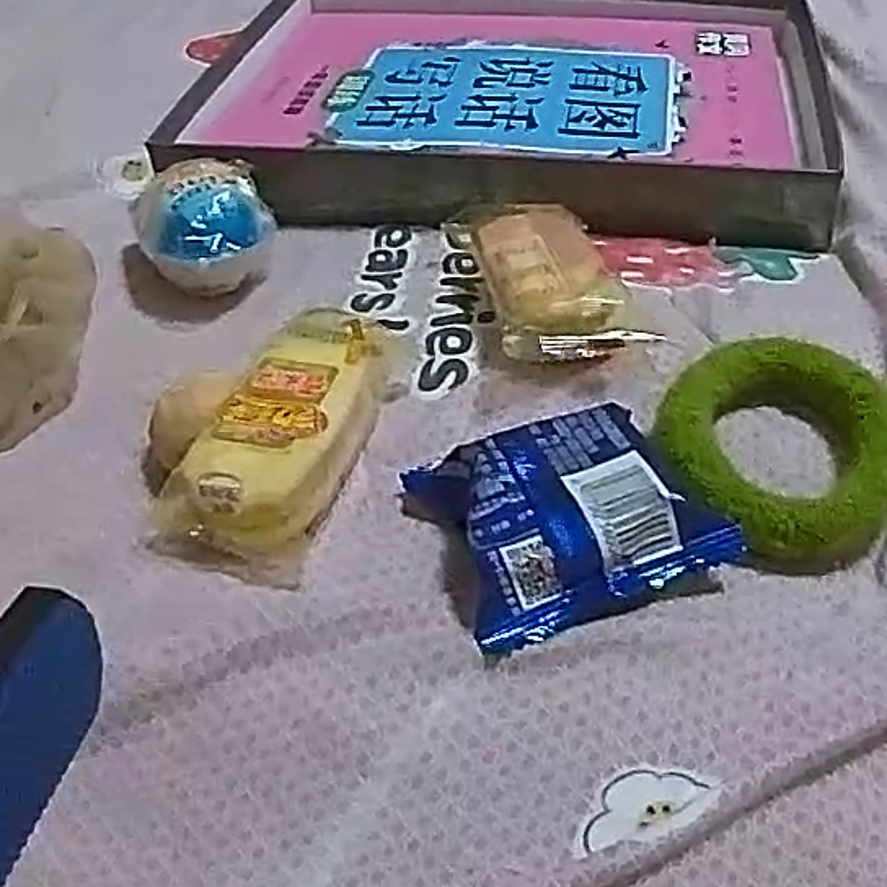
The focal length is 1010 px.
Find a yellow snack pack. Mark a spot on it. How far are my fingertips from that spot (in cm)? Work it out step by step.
Where the fingertips would meet: pixel (530, 580), depth ≈ 12.9 cm
Yellow snack pack: pixel (255, 485), depth ≈ 26.1 cm
Forward = object depth − fingertip depth = 26.1 − 12.9 = 13.2 cm
Right of the fingertips ≈ -7.3 cm
Down from the fingertips ≈ 1.2 cm
Distance = √(forward² + right² + down²) = √(13.2² + (-7.3)² + 1.2²) = 15.1 cm
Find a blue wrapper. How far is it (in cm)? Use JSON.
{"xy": [573, 514], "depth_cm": 24.8}
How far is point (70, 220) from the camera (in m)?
0.427
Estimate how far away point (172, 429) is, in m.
0.298
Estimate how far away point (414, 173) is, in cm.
41.5
